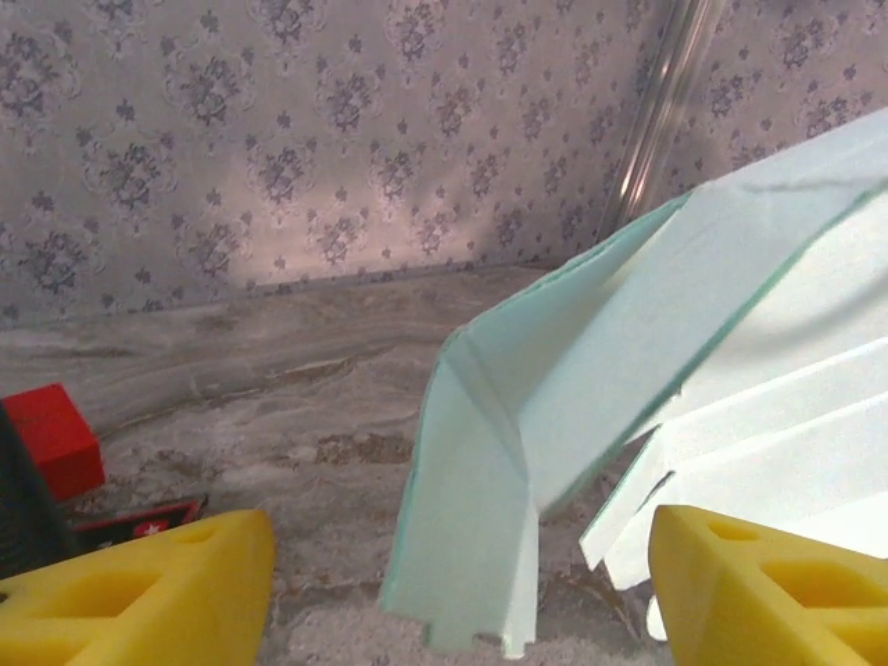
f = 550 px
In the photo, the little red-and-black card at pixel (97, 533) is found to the left of the gripper.
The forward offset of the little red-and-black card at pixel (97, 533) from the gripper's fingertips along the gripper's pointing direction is 117 millimetres.
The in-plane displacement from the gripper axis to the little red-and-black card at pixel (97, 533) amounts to 168 millimetres to the left and 122 millimetres down.
